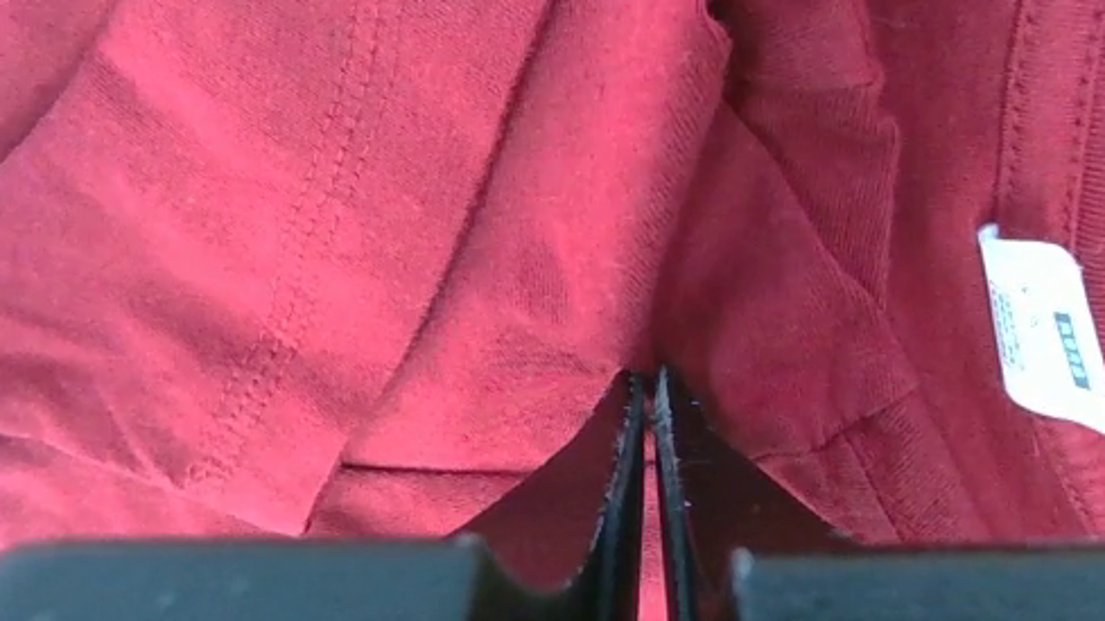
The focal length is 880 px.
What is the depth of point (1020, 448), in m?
0.133
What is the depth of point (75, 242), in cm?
16.4
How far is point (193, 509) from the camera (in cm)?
19.3
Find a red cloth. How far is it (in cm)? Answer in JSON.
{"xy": [410, 86], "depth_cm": 13.1}
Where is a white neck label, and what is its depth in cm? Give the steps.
Location: (1054, 369)
Opposite edges: (998, 344), (1092, 319)
Size in pixels = sqrt((1092 - 998)^2 + (344 - 319)^2) = 97 px
True size ≈ 1.3 cm
Distance from the camera = focal length * true size / size in pixels = 880 * 1.3 / 97 = 11.8 cm
